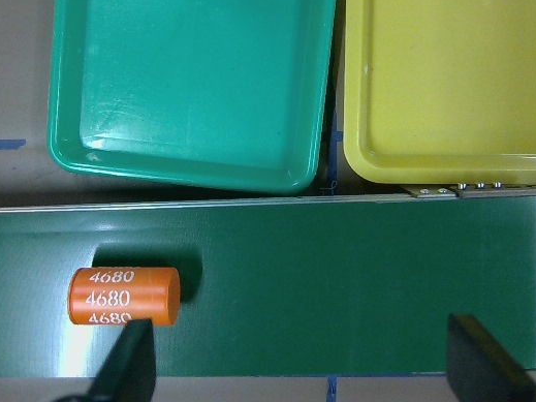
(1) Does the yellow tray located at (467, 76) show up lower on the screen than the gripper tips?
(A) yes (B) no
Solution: B
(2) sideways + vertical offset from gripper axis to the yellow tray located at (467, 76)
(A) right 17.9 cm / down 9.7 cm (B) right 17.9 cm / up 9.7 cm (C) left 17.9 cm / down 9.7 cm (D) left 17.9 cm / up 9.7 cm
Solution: B
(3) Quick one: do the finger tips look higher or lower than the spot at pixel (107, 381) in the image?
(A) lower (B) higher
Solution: B
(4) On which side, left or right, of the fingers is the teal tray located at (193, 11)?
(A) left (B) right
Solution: A
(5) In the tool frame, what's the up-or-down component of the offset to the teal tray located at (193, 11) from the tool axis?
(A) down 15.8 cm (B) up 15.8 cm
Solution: B
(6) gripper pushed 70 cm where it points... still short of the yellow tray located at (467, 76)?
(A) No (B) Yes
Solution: A
